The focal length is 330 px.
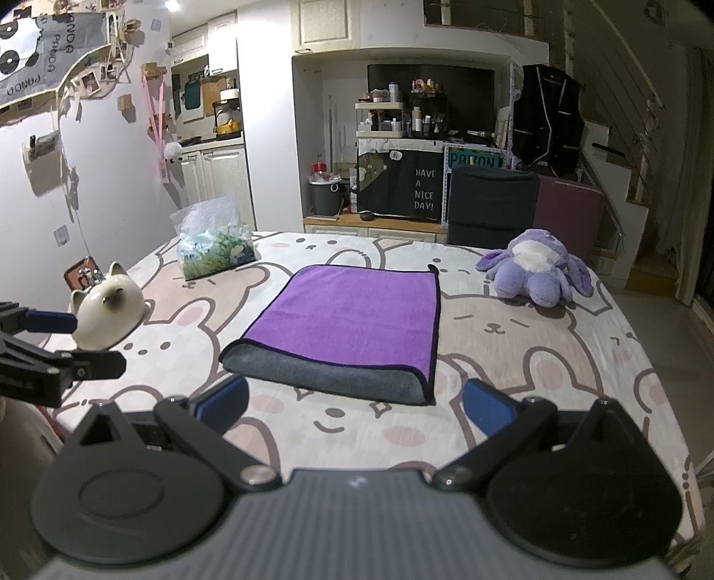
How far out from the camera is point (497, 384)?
1.355 ft

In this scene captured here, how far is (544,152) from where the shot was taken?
1.681 meters

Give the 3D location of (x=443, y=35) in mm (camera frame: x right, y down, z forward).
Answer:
(526, -1620, 1472)

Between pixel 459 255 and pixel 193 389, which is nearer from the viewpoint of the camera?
pixel 193 389

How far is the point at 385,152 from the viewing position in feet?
6.966

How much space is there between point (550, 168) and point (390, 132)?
3.603ft

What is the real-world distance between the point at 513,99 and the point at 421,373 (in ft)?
6.554

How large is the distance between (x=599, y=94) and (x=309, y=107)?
2083mm

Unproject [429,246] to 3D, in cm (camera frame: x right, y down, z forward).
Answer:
(17.6, -13.7, 78.7)

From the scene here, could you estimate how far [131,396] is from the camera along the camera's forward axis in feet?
1.302

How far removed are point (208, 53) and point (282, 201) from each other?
1.447m

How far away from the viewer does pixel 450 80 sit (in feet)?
6.492

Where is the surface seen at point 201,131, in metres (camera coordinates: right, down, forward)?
(-1.508, -1.661, 2.657)

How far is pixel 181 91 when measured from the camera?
2.499 metres

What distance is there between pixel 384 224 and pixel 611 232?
1.713 meters

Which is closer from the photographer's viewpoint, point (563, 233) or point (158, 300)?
point (158, 300)

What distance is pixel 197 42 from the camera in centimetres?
182.9

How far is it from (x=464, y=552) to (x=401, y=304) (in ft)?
1.777

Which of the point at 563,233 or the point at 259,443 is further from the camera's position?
the point at 563,233

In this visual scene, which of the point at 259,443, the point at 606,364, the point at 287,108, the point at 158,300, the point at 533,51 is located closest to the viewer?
the point at 259,443

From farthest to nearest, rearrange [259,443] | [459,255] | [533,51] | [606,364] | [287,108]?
1. [287,108]
2. [533,51]
3. [459,255]
4. [606,364]
5. [259,443]

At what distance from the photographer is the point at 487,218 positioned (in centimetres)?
129.2

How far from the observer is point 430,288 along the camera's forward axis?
617 millimetres
